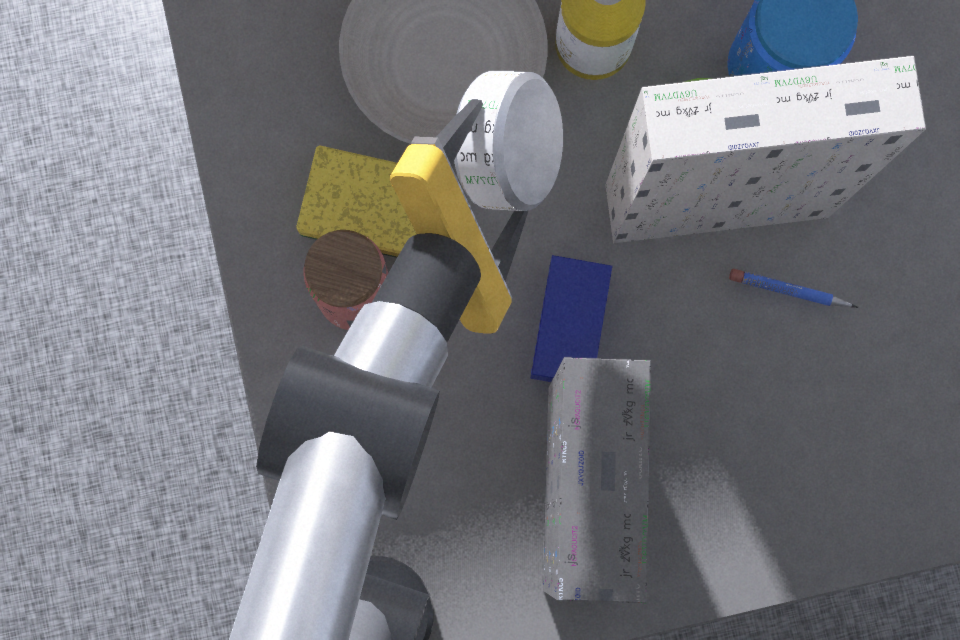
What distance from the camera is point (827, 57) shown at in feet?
3.999

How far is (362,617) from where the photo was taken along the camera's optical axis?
40.97 inches

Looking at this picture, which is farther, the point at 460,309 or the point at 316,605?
the point at 460,309

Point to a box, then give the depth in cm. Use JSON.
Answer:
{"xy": [759, 147], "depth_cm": 104.5}

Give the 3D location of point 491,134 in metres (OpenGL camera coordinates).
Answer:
(0.007, 0.110, -0.940)

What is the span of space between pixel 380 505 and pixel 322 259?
15.88 inches

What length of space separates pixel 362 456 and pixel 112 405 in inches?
49.94

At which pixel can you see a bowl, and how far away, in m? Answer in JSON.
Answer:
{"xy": [432, 56], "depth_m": 1.349}

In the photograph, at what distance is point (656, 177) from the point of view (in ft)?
3.592

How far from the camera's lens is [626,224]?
1.253m

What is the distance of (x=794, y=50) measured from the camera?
121.9 cm

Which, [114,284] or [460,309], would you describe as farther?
[114,284]

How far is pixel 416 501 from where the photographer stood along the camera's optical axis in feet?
4.266

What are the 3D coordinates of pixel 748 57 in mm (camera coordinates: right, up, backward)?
(214, 210, -1268)

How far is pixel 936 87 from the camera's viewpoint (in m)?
1.351

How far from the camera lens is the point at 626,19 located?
48.69 inches

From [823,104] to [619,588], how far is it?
35.0 cm

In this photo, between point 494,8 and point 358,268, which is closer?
point 358,268

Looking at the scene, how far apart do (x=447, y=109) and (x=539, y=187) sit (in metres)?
0.375
